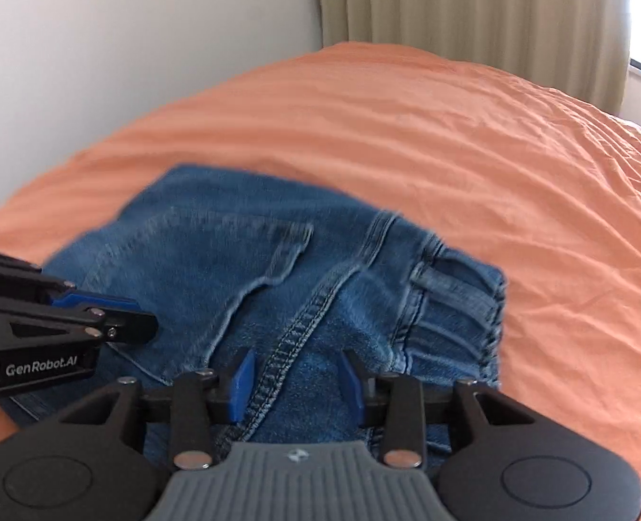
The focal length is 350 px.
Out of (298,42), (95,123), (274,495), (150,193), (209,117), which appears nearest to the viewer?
(274,495)

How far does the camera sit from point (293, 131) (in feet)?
1.266

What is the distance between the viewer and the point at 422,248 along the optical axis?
214 mm

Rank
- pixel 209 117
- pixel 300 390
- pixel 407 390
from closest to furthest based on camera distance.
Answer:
pixel 407 390, pixel 300 390, pixel 209 117

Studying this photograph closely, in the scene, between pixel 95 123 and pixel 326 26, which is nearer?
pixel 95 123

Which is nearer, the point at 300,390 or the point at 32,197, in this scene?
the point at 300,390

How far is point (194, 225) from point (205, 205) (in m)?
0.023

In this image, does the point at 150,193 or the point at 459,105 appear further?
the point at 459,105

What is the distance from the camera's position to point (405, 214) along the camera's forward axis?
0.283m

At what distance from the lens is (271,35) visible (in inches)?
45.91

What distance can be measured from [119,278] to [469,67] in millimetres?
839

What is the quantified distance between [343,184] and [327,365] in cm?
19.1

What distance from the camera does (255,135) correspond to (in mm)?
380

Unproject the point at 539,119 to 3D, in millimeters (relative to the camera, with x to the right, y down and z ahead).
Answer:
(360, -232, 466)

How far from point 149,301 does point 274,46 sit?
1327 millimetres

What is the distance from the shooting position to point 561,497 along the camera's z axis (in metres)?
0.039

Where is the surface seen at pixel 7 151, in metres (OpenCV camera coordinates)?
(-0.726, -0.267, 0.560)

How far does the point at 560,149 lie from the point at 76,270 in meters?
0.565

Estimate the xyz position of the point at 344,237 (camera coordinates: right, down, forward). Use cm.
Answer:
(1.5, -1.4, 22.5)

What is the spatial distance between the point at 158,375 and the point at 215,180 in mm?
175

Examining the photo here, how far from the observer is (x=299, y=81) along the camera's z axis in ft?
1.788

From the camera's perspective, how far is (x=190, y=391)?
8.1 cm

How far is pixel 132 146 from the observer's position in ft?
1.260
